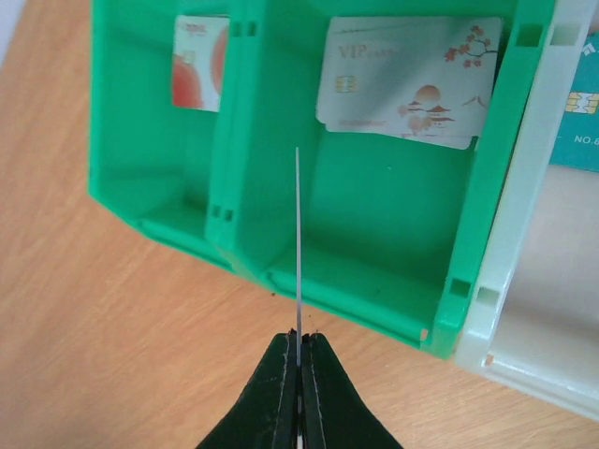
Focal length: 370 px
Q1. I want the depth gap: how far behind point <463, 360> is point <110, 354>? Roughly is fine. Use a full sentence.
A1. From the viewpoint, point <110, 354> is farther than point <463, 360> by approximately 23 centimetres.

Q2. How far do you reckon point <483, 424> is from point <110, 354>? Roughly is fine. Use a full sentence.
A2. distance from point <483, 424> to point <110, 354> is roughly 37 centimetres

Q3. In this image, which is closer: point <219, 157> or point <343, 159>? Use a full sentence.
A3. Between point <219, 157> and point <343, 159>, the one more in the foreground is point <219, 157>.

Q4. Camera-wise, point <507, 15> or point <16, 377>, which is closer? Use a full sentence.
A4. Comparing how far point <507, 15> and point <16, 377> are from the camera, the nearer is point <507, 15>.

